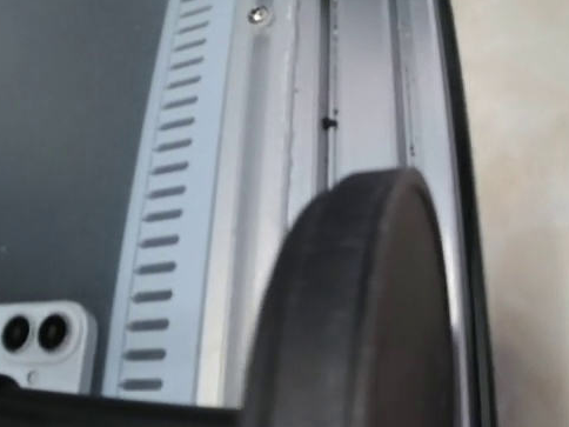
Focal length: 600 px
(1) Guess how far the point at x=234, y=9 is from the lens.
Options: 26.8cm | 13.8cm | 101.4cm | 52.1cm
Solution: 26.8cm
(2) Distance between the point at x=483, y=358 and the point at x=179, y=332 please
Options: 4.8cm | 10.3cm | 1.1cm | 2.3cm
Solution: 10.3cm
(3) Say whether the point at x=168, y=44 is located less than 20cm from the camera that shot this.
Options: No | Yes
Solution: No
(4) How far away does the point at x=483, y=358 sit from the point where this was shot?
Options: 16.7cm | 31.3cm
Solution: 16.7cm
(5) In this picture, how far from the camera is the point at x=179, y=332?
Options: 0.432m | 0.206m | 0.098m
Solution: 0.206m
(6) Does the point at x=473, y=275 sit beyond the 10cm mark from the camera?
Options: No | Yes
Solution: Yes
